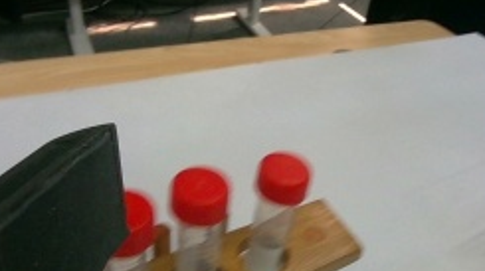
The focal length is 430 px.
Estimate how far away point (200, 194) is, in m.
0.15
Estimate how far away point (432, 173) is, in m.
0.39
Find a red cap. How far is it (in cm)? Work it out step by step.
Location: (198, 186)
Endpoints: (199, 167), (199, 224)
Size in pixels = 224 − 167 = 57 px
Actual size ≈ 2.1 cm
Distance = focal length × actual size ÷ size in pixels = 430 × 2.1 ÷ 57 = 15.8 cm
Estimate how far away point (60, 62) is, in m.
0.46
